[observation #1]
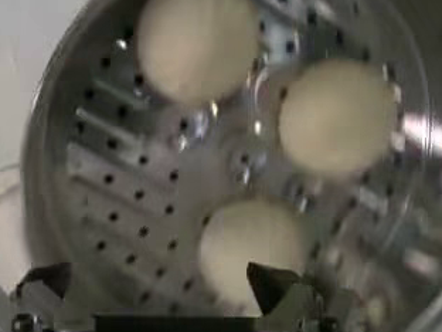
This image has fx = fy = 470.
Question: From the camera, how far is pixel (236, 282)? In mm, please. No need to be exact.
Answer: 334 millimeters, roughly.

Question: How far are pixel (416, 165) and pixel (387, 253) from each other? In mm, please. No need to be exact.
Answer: About 68 millimeters, straight-line.

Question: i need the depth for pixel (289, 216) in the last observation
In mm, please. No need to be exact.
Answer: 345 millimeters or so.

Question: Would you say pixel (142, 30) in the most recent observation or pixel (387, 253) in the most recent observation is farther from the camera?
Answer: Pixel (387, 253) in the most recent observation is more distant.

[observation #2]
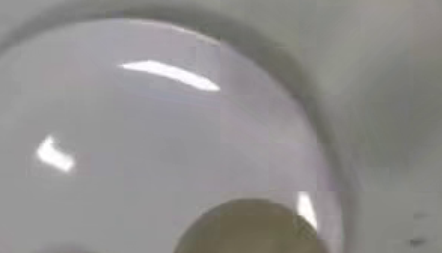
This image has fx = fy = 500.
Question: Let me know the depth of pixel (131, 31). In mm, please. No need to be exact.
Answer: Around 363 millimeters.

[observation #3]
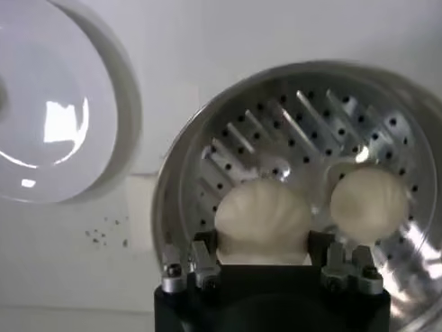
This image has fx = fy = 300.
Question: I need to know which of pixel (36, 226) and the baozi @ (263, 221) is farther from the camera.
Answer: I think pixel (36, 226).

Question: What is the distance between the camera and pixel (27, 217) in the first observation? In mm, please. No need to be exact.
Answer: The depth is 253 millimeters.

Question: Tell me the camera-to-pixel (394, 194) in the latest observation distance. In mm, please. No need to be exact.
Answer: Approximately 273 millimeters.

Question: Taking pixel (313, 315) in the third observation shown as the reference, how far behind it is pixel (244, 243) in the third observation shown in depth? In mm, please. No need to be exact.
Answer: Roughly 96 millimeters farther from the camera.

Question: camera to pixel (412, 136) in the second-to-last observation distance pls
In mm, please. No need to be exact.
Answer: Roughly 405 millimeters from the viewpoint.

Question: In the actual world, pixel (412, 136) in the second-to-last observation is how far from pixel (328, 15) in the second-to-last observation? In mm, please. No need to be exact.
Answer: approx 118 millimeters

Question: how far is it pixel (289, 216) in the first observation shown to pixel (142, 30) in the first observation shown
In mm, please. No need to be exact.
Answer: Around 164 millimeters, point to point.

